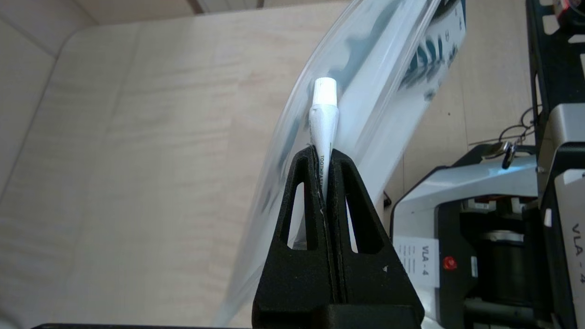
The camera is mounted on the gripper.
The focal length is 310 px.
Prompt: which is nearer, the tube at x=323, y=117 or the spot at pixel x=470, y=196
Response: the tube at x=323, y=117

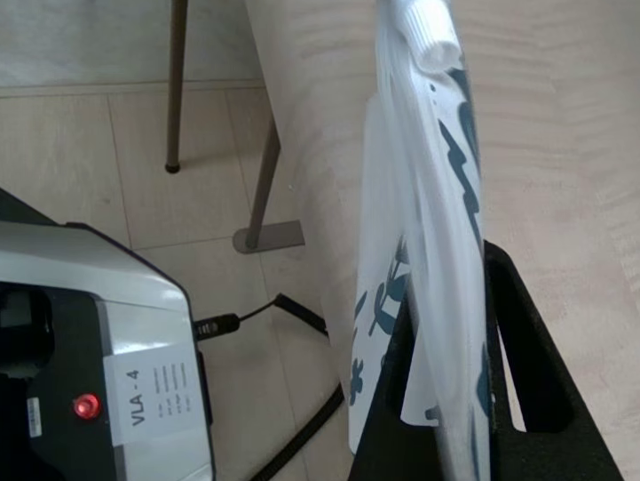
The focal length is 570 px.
Prompt: which is nearer, the spot at pixel x=61, y=241 or the spot at pixel x=158, y=257
Response: the spot at pixel x=61, y=241

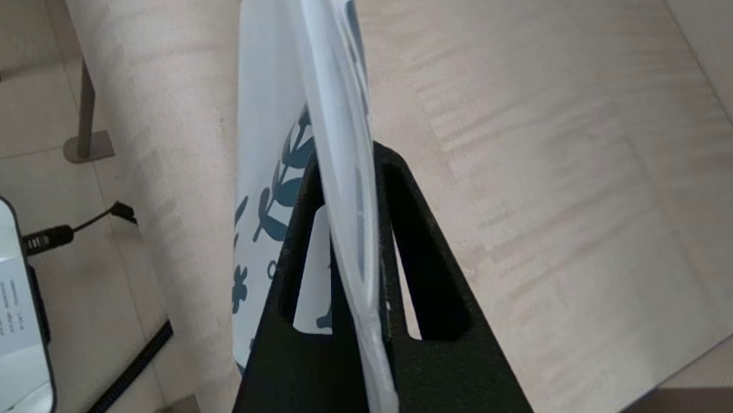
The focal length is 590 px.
Prompt: which is nearer, the spot at pixel x=493, y=163 or the spot at pixel x=169, y=248
Response: the spot at pixel x=169, y=248

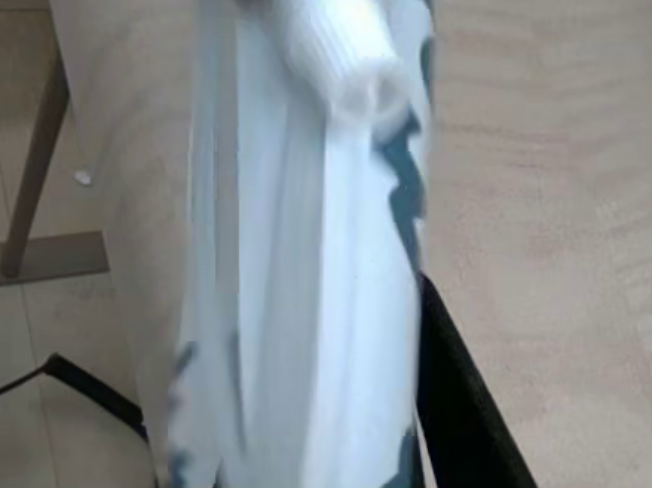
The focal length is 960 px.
Prompt: which is nearer, the spot at pixel x=73, y=353 or the spot at pixel x=489, y=66
Response: the spot at pixel x=489, y=66

